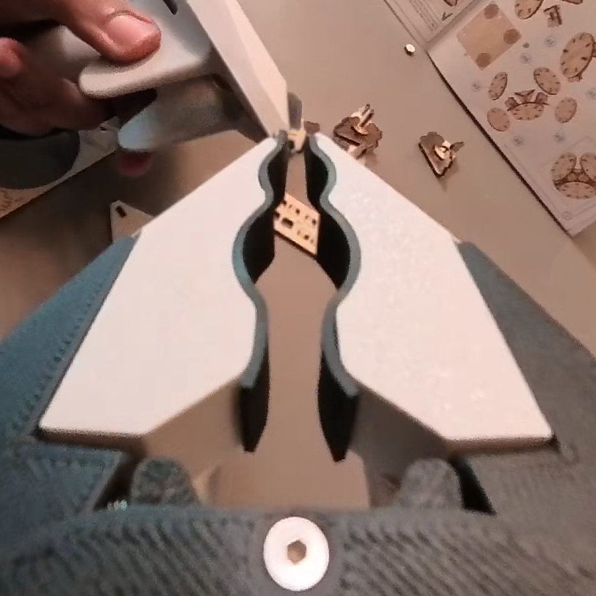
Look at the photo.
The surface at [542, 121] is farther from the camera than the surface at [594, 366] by 30 centimeters.
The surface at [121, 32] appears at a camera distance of 16 centimeters.
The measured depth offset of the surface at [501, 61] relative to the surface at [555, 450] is 30 centimeters.
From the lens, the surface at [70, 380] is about 7 centimeters away.
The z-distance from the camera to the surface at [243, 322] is 8 centimeters.
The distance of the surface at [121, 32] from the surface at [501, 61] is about 31 centimeters.
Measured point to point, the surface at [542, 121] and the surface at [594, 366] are 36 centimeters apart.
